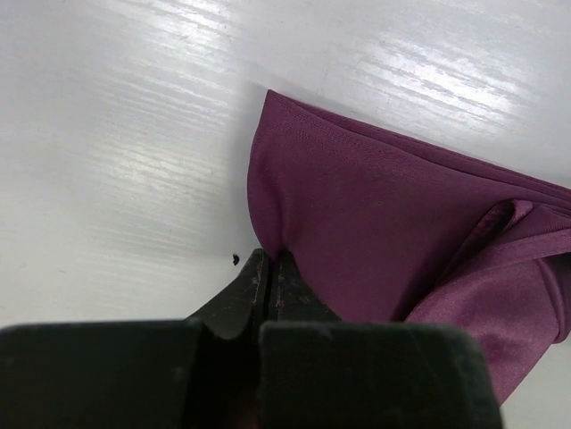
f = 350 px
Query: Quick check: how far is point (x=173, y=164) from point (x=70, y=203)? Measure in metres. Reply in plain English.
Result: Looks like 0.048 metres.
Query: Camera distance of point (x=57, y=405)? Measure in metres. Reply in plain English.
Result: About 0.030 metres from the camera.
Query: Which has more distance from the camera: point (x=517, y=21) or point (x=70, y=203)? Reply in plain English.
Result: Point (x=70, y=203) sits farther back.
